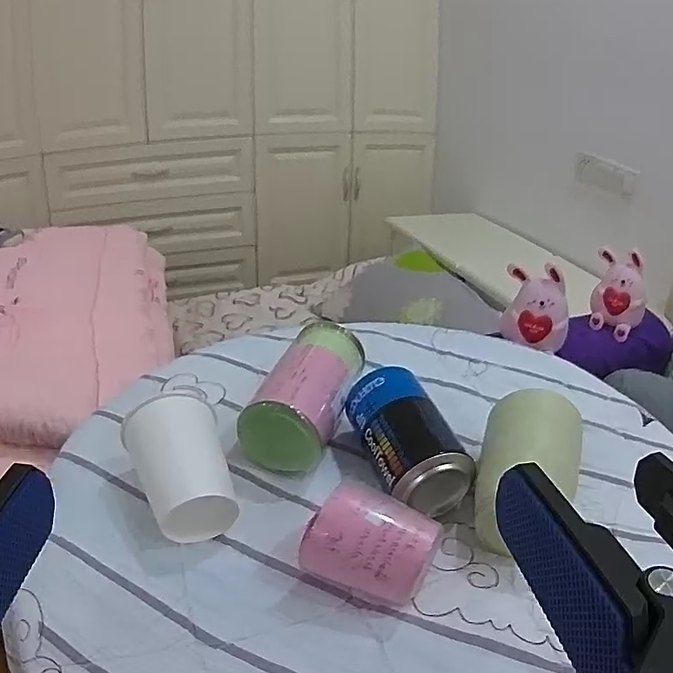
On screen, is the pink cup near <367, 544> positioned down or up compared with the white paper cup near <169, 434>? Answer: Down.
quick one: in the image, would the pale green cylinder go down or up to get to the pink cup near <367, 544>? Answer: Down.
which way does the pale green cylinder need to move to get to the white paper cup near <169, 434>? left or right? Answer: Left.
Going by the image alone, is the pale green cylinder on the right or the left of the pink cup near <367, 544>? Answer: Right.
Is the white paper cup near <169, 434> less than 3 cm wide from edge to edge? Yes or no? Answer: No.
